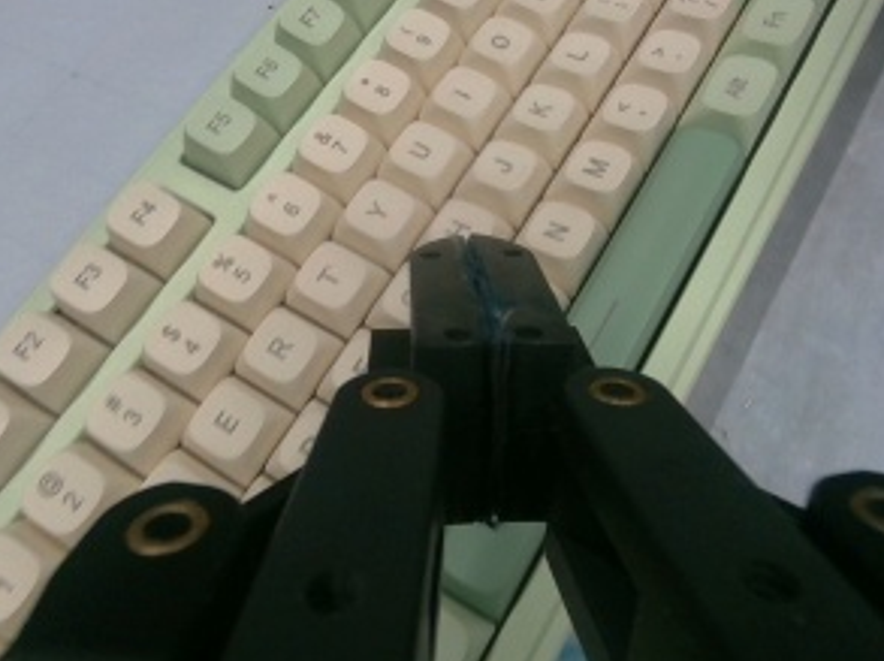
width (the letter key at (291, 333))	17 millimetres
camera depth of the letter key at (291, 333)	140 millimetres
